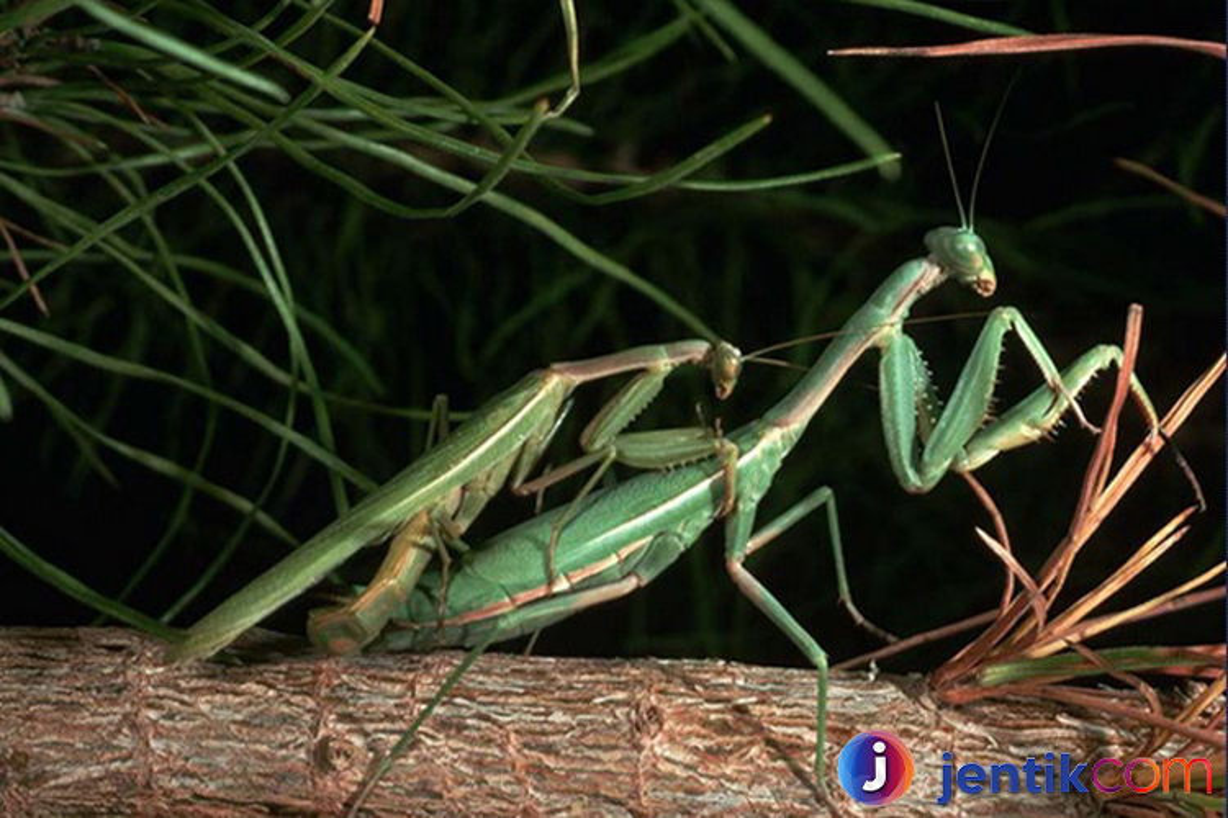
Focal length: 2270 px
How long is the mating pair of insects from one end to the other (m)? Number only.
0.093
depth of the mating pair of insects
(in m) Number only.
0.219
